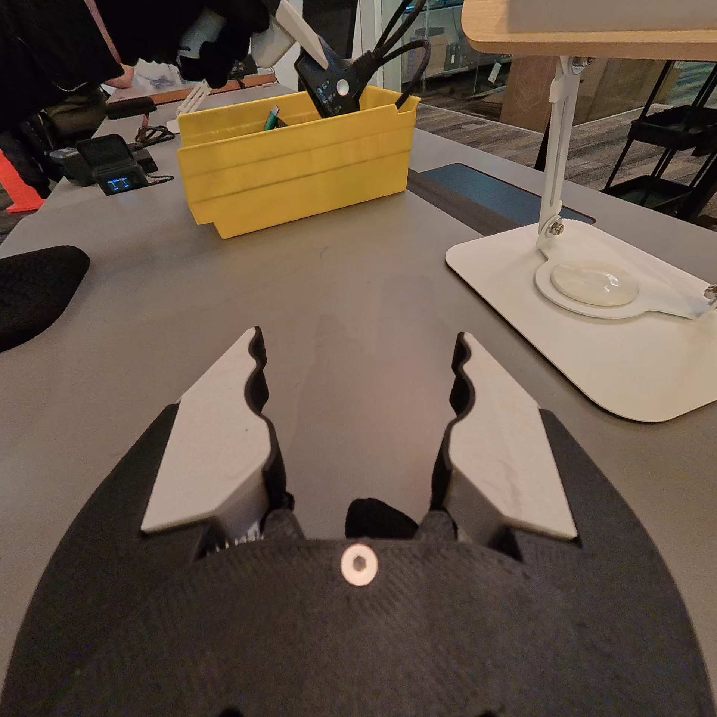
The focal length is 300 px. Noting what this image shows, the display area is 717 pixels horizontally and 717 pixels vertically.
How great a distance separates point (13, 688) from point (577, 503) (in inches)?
3.78

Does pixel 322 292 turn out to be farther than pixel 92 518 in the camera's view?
Yes

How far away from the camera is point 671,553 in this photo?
0.138 m

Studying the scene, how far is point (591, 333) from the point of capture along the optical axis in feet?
0.733

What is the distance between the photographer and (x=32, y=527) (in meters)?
0.174

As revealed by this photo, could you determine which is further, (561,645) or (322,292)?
(322,292)

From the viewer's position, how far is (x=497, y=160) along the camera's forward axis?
481mm

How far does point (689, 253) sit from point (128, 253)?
0.620 meters

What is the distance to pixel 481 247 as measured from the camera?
31.3cm

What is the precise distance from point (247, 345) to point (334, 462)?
0.330 feet

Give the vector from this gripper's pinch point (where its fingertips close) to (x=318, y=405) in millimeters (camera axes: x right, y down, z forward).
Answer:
(-29, 48, 58)

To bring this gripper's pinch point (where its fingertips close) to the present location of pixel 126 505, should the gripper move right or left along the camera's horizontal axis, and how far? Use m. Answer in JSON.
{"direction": "left", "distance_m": 0.048}

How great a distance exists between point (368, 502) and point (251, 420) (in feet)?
0.358

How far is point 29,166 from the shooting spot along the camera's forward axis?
153.0cm

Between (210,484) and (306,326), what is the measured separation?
207 mm

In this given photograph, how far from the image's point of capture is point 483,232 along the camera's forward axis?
341 mm

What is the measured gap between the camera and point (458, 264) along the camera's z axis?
0.976 ft

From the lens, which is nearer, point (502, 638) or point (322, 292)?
point (502, 638)

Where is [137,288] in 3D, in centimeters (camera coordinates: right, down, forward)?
(-24.5, -7.7, 33.3)

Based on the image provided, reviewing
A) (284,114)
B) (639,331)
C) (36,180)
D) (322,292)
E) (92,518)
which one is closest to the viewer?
(92,518)

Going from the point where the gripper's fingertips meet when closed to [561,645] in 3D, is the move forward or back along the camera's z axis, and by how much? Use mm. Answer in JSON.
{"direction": "back", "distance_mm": 111}

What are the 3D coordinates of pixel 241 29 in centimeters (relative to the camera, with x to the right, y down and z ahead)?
(-11.7, -33.1, 30.2)

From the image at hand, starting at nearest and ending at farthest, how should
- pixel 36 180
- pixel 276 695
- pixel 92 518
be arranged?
pixel 276 695 → pixel 92 518 → pixel 36 180

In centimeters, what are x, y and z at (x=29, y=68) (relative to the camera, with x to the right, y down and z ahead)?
(-28.0, -24.7, 25.6)

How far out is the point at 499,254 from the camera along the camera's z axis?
303 mm

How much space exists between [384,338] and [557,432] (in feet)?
0.570

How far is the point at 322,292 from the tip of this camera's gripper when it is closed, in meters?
0.157
